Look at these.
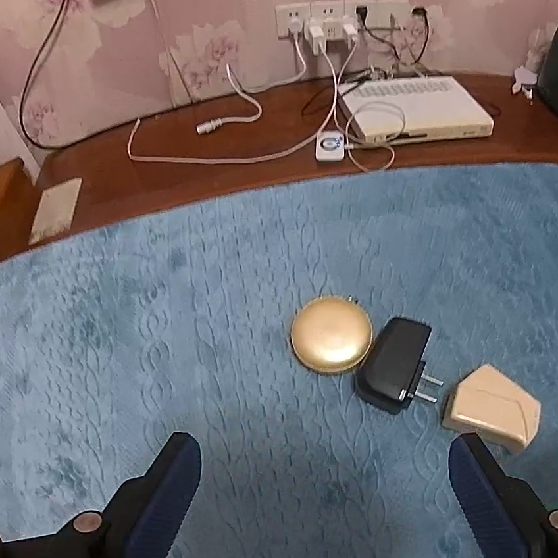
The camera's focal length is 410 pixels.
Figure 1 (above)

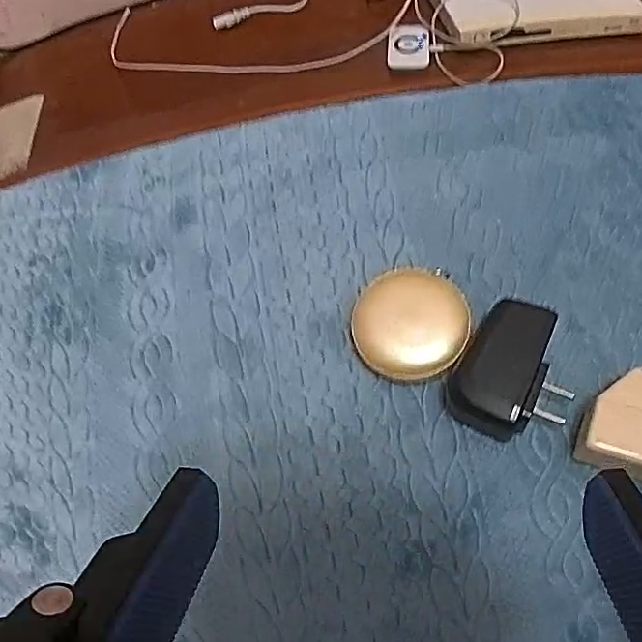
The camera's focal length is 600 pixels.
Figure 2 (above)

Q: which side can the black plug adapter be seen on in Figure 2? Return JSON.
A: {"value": "right"}
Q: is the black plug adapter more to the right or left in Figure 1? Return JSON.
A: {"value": "right"}
